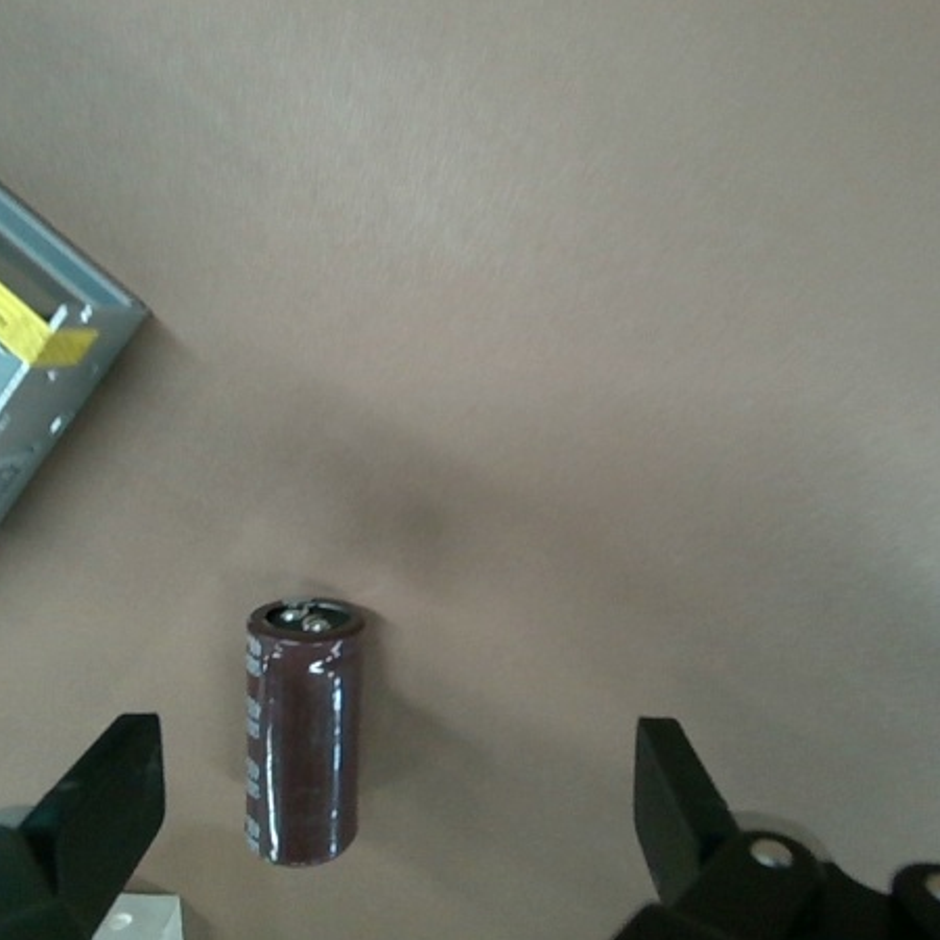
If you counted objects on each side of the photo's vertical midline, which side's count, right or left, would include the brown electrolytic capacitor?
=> Left
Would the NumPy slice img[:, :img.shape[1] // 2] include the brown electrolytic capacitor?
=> Yes
